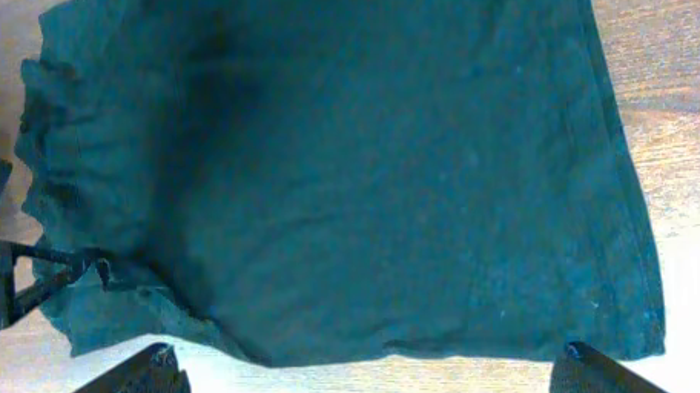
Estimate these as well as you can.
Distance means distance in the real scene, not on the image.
distance from the spot at (x=264, y=208) to the spot at (x=416, y=169) is roughly 0.135 m
The estimated depth of the spot at (x=444, y=313) from the camera is 0.355 m.
Along the camera's viewing axis, the spot at (x=581, y=269) is 0.320 m out.
When the spot at (x=264, y=208) and the spot at (x=445, y=5) are compared by distance to the camera, the closer is the spot at (x=445, y=5).
Looking through the camera, the spot at (x=665, y=95) is about 0.304 m away.
Along the camera's viewing axis, the spot at (x=68, y=145) is 0.512 m out.
Looking through the camera, the spot at (x=416, y=169) is about 0.368 m away.
